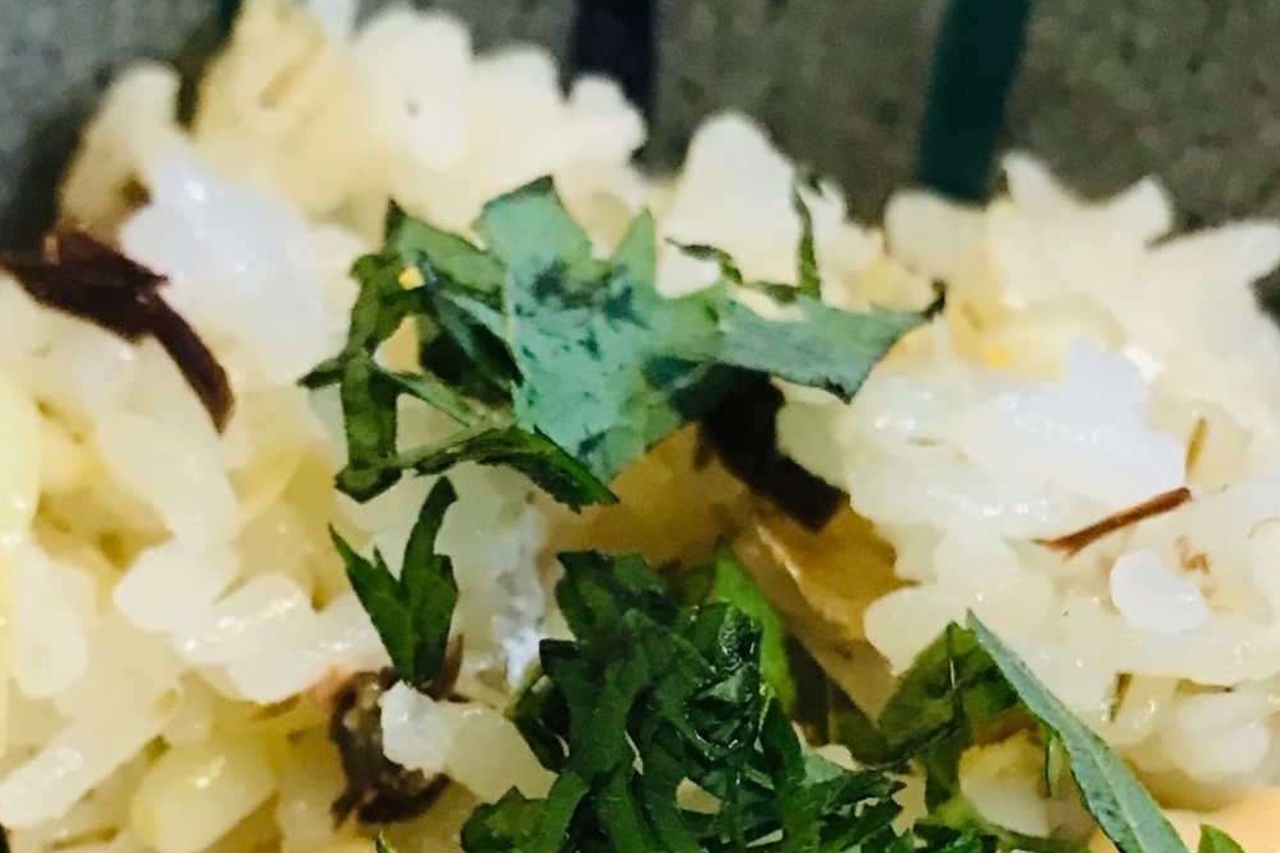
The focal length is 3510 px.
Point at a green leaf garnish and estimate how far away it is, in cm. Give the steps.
Position in the image: (561, 346)
Endpoints: (307, 377), (918, 321)
Size in pixels = sqrt((918 - 307)^2 + (377 - 321)^2) = 614 px
Physical size: about 3.0 cm
Depth = focal length * physical size / size in pixels = 3510 * 3.0 / 614 = 17.1 cm
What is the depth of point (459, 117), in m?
0.186
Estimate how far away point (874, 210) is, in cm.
19.8
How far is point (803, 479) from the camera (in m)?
0.172
